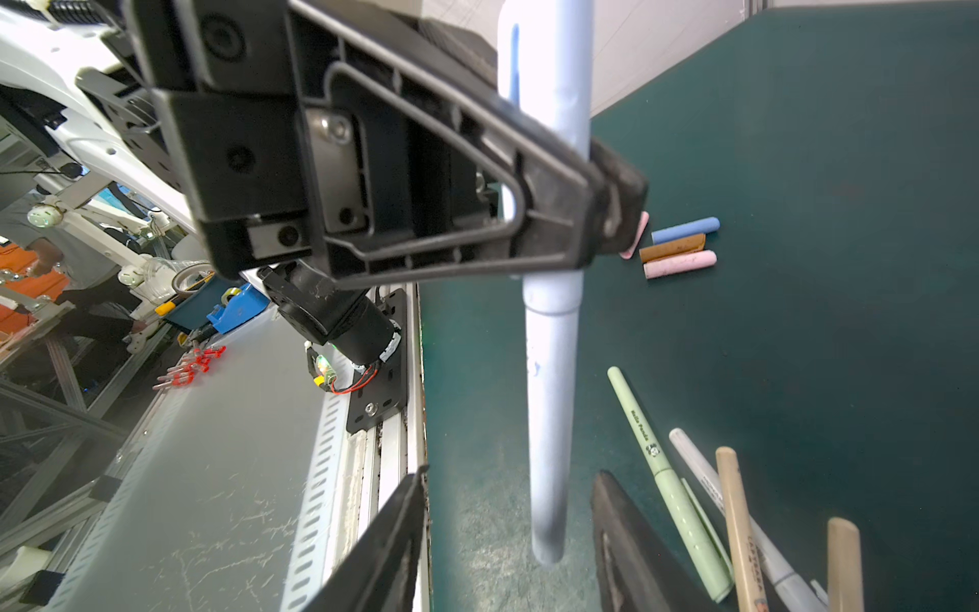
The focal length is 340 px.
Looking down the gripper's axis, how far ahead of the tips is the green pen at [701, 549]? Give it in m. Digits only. 0.042
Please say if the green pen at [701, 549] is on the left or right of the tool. right
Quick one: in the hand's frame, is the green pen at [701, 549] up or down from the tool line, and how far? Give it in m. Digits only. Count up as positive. -0.104
